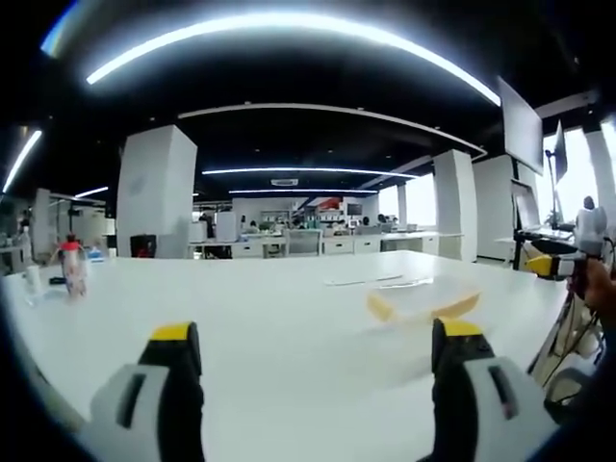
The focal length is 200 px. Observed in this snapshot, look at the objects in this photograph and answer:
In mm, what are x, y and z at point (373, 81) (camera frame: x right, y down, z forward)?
(830, -2017, 2110)

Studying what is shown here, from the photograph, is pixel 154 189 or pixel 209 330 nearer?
pixel 209 330

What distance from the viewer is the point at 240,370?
0.692 ft

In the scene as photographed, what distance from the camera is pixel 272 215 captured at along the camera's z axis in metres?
5.61

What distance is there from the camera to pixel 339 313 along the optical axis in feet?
1.35

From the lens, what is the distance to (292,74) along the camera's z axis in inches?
78.36

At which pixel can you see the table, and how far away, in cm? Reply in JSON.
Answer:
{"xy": [260, 308], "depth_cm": 44.3}

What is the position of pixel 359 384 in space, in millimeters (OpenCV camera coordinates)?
(56, 183, 185)

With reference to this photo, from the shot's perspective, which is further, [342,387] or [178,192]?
[178,192]

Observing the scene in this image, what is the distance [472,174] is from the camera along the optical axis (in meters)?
3.62

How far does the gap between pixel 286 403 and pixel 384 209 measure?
6.35 m

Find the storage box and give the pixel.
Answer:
[421, 306]

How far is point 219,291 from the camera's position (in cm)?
55.6

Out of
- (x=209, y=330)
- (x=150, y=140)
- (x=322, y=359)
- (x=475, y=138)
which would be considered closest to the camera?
(x=322, y=359)

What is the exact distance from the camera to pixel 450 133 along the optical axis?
125.10 inches

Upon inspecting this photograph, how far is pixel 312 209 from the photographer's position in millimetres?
5754

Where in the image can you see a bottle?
(72,266)

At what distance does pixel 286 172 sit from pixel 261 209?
1234 mm

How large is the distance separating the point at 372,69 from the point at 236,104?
191.7cm

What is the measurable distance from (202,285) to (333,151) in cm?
441.7
